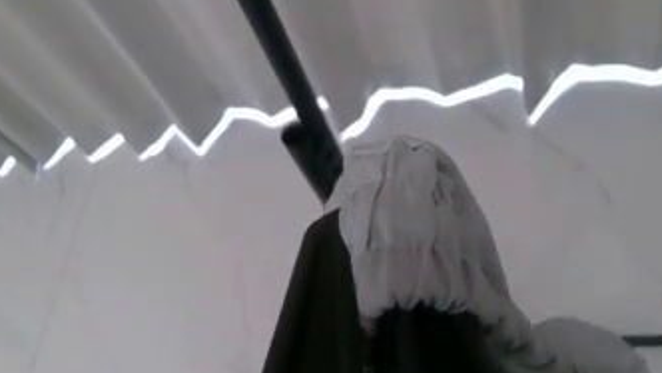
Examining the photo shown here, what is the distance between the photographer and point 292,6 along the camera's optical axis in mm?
1278

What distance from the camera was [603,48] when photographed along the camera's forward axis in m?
1.318

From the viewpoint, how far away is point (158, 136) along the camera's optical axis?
163.8cm

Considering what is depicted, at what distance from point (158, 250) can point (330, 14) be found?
2.130ft

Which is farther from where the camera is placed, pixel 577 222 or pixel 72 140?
pixel 72 140

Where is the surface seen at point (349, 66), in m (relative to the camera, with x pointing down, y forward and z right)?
(-0.252, 1.416, 0.039)

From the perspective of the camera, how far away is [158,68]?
1.442 metres

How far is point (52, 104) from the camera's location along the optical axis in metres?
1.572

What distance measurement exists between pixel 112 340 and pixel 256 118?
613 mm

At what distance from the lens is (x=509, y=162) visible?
1.338m

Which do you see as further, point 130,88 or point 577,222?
point 130,88

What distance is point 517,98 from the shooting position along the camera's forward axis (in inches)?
54.86

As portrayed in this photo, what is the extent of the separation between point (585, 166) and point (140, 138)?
1.036 meters

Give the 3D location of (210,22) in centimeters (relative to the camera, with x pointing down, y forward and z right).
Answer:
(-33.0, 134.1, -24.6)

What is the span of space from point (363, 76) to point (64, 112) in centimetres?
74.4

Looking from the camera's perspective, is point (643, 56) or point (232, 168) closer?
point (643, 56)

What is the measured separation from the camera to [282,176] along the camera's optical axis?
148.1cm

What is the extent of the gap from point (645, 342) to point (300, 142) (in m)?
0.811

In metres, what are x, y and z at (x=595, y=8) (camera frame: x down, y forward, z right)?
(-0.323, 1.243, 0.484)

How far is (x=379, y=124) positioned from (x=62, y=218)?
83.5cm

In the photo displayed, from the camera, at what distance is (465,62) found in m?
1.396
